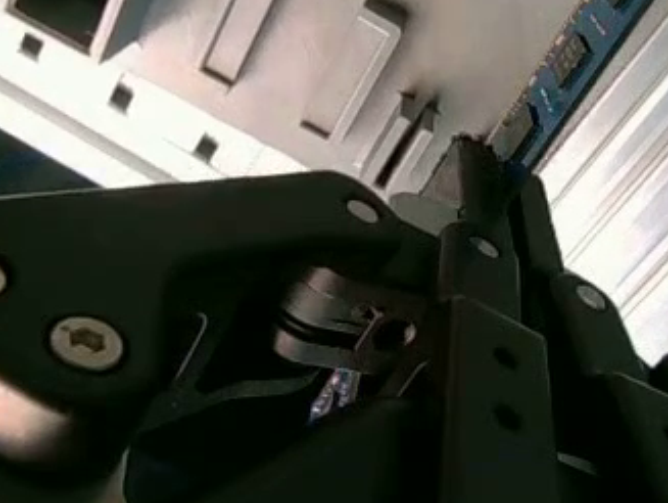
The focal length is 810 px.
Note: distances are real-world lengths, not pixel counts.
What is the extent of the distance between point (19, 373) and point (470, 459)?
0.04 m

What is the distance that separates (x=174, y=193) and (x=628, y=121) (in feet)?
0.86

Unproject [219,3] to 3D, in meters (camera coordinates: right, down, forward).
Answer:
(-0.041, -0.092, 0.306)

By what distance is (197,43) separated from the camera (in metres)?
0.32

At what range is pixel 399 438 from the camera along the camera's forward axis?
0.09 metres

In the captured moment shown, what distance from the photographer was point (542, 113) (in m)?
0.15

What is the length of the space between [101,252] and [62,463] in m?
0.02

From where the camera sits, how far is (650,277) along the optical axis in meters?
0.35

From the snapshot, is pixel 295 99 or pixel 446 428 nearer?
pixel 446 428

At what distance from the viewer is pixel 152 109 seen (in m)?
0.35

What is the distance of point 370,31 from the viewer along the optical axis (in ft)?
1.00

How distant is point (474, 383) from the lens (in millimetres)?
88

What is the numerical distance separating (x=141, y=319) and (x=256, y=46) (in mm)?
255

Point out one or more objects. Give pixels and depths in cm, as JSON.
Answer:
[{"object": "ram", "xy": [607, 11], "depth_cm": 14.6}]

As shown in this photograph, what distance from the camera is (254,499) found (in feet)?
0.24

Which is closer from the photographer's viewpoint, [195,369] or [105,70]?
[195,369]

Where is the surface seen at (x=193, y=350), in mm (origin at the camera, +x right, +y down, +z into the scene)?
(-17, 12, 103)

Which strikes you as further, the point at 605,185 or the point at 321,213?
the point at 605,185
